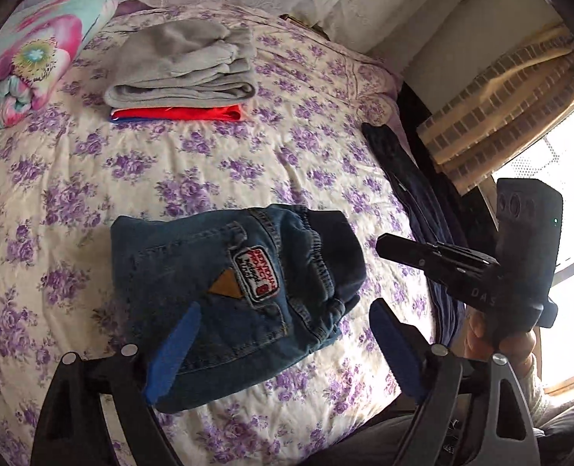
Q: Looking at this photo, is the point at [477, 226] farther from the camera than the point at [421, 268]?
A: yes
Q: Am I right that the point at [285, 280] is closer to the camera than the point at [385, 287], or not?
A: yes
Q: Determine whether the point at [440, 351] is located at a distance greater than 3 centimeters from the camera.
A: yes
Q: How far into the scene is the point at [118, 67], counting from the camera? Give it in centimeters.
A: 19.7 centimeters
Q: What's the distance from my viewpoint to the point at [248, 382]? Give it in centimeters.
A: 15.8 centimeters
